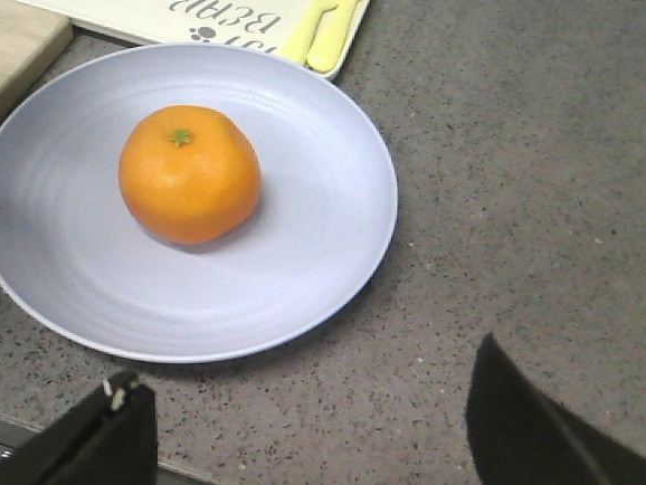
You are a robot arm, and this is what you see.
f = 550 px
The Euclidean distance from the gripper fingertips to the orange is 17.8 cm.
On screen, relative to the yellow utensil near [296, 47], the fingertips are lower.
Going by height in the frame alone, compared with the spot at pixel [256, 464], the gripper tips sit higher.
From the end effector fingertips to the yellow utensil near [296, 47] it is 35.0 cm.
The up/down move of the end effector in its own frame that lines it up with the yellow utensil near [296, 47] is 7.1 cm up.
